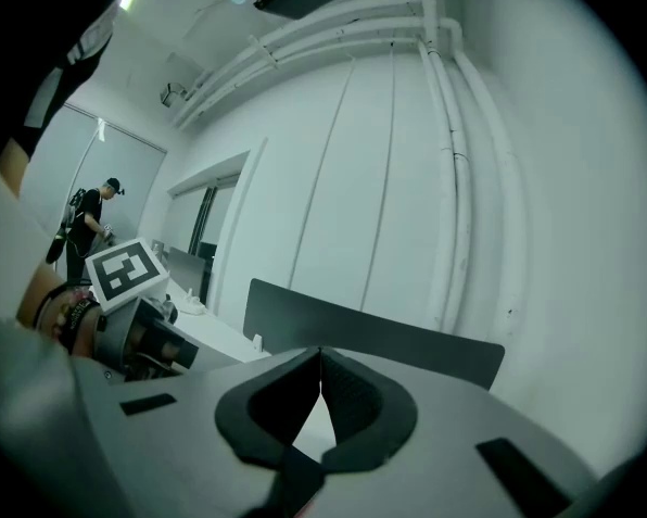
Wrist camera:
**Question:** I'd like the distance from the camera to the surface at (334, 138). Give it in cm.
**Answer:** 68.9 centimeters

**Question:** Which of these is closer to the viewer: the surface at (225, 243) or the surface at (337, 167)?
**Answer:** the surface at (337, 167)

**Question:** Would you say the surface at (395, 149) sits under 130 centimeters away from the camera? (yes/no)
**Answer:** yes

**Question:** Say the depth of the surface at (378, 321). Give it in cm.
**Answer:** 39.0 centimeters

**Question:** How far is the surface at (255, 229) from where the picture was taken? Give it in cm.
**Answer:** 78.7 centimeters

